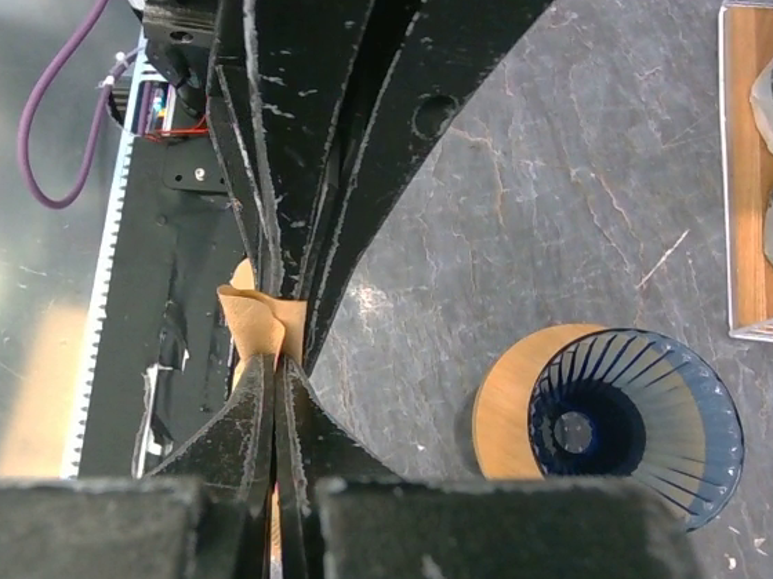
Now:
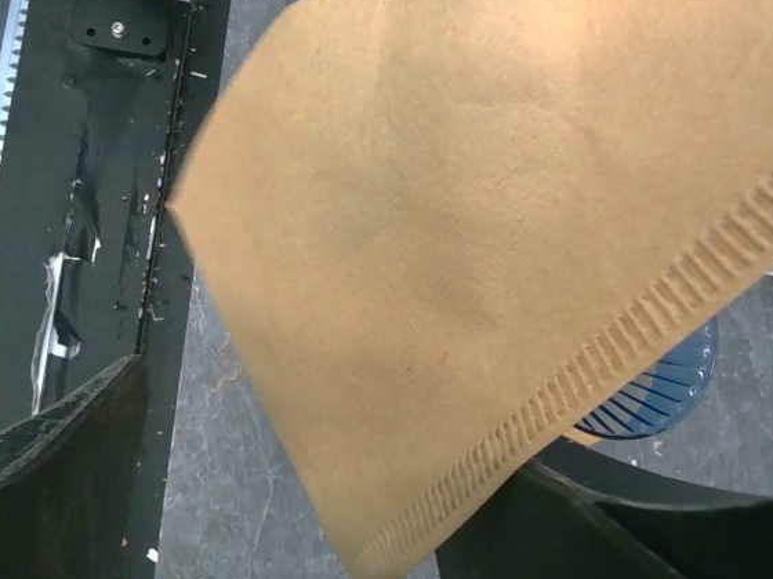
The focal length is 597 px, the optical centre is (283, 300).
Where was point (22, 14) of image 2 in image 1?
[125, 169]
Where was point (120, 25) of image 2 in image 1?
[201, 170]
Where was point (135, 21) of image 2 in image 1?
[213, 165]
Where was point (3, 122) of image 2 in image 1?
[111, 256]
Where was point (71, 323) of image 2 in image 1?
[165, 425]
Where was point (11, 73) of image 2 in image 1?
[117, 217]
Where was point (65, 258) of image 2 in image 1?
[160, 368]
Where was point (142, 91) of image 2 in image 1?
[222, 222]
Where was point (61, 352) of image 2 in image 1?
[157, 450]
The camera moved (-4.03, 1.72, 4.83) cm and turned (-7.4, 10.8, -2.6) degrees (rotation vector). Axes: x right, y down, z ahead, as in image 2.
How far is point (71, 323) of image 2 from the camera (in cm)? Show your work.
Match in image 1: (165, 425)
Lens distortion: small
With the camera's turn undone = (165, 425) rotated by (7.4, -10.8, 2.6) degrees = (41, 343)
Parallax in x = 41 - 71 = -30 px
Pixels from centre = 41 - 283 = -242 px
Depth = (focal length · move right - pixels from centre · move ahead) / parallax = (597 · (-4.03) - (-242) · 4.83) / (-30) = (-2405.91 - (-1168.86)) / (-30) = -1237.05 / (-30) = 41.2 cm
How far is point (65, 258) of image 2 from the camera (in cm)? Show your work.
Match in image 1: (160, 368)
Lens distortion: small
With the camera's turn undone = (160, 368) rotated by (7.4, -10.8, 2.6) degrees = (36, 284)
Parallax in x = 36 - 65 = -29 px
Pixels from centre = 36 - 283 = -247 px
Depth = (focal length · move right - pixels from centre · move ahead) / parallax = (597 · (-4.03) - (-247) · 4.83) / (-29) = (-2405.91 - (-1193.01)) / (-29) = -1212.9 / (-29) = 41.8 cm
